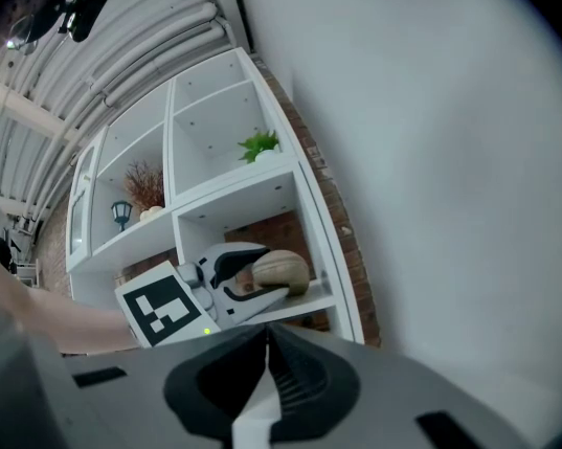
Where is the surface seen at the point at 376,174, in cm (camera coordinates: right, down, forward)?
(23.0, -12.4, 35.2)

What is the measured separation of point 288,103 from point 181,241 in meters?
0.868

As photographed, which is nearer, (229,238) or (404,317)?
(404,317)

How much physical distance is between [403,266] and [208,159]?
0.723 metres

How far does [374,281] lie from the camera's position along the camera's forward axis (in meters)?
0.484

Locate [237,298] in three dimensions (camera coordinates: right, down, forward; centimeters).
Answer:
(-5.2, 8.9, 17.0)

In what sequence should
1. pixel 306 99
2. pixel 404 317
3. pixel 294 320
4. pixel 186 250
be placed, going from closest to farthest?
pixel 186 250
pixel 404 317
pixel 294 320
pixel 306 99

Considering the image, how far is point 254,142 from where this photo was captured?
1.121 feet

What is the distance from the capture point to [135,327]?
0.078m

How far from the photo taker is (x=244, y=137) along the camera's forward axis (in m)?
0.568

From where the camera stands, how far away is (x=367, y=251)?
0.497 meters

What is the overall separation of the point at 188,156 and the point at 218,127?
0.157 metres

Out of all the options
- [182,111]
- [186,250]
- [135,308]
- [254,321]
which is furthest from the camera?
[182,111]

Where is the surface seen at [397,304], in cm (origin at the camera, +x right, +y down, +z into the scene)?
(33.1, 21.2, 35.8)

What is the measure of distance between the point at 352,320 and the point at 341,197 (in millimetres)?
480

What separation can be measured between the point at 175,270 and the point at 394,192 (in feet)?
1.338

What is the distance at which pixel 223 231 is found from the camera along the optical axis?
49.8cm

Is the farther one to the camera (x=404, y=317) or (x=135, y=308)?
(x=404, y=317)

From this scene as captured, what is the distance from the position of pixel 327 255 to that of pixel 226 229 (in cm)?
34.8

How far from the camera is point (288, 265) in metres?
0.206

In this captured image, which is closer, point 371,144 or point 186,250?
point 186,250

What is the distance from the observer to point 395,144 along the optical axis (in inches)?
10.19

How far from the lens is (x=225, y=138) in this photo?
0.537m
